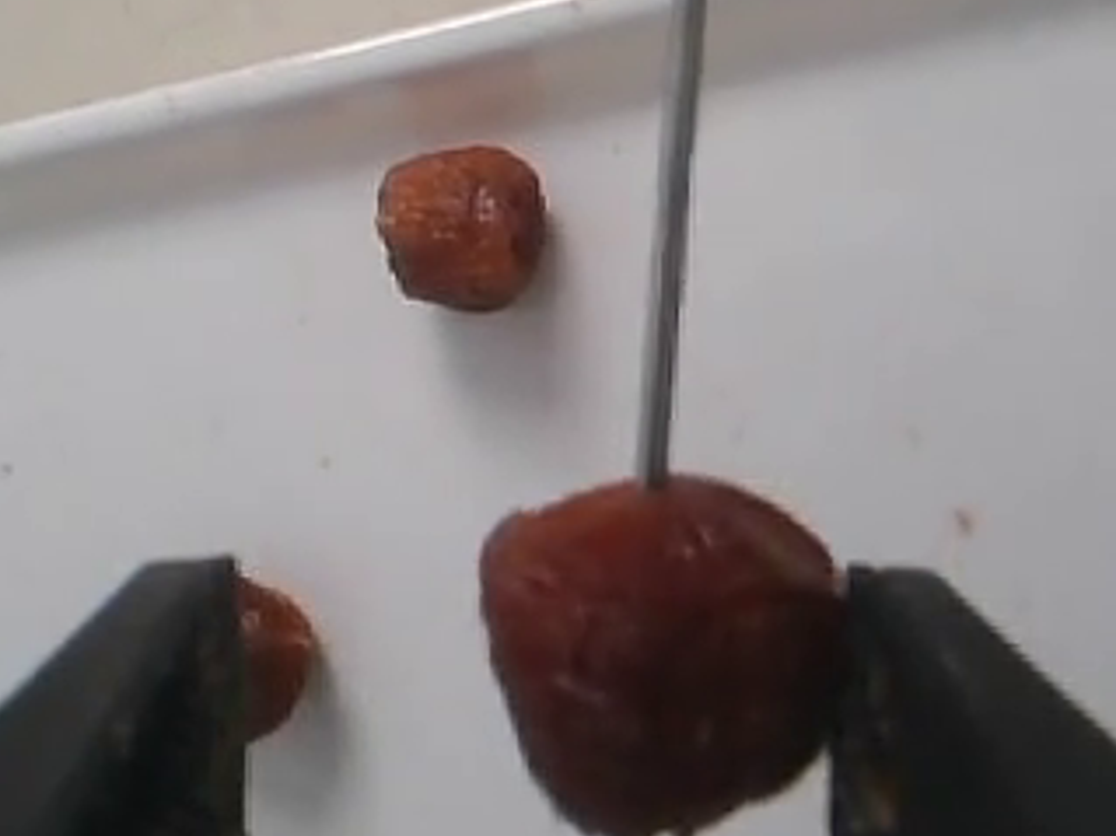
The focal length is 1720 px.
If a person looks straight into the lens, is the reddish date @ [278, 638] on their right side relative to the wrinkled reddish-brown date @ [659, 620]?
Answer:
yes
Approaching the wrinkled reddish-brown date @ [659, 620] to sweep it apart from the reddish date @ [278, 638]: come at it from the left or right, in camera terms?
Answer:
left
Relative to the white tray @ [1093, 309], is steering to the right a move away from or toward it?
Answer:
toward
